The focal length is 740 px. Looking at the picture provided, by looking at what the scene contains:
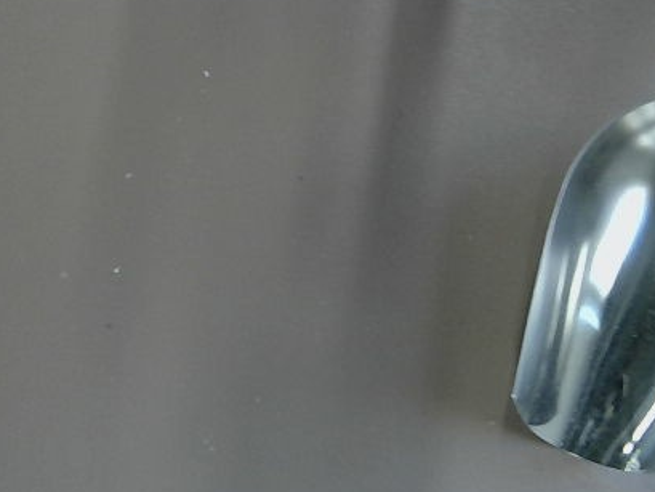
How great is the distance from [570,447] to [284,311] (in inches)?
5.13

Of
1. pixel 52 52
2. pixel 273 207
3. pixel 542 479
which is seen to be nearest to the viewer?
pixel 542 479

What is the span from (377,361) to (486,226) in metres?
0.073

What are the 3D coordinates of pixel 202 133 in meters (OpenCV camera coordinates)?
(-0.055, -0.050, 0.335)

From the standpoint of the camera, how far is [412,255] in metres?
0.314

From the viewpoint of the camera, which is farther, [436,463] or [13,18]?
[13,18]

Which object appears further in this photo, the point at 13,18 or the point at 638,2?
the point at 13,18

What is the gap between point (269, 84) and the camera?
0.332 m

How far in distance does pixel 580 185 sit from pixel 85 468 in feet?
0.782

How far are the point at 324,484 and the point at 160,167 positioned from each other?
0.511 ft

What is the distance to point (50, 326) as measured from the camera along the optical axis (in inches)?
13.23

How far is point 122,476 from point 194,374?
5.4 centimetres

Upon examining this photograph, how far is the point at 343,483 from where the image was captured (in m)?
0.309

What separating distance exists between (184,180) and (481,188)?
13.0 cm

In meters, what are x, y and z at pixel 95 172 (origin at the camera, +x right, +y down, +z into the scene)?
(-0.104, -0.033, 0.341)

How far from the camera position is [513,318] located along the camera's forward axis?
30.4cm

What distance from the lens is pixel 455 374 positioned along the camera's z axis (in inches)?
12.03

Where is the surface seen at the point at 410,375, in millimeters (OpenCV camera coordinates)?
(35, 55, 309)

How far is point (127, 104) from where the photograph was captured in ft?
1.121

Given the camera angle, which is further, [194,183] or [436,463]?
[194,183]

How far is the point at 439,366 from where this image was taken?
0.307m

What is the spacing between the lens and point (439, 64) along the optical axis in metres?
0.321

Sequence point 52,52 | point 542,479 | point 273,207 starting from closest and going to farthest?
point 542,479 → point 273,207 → point 52,52
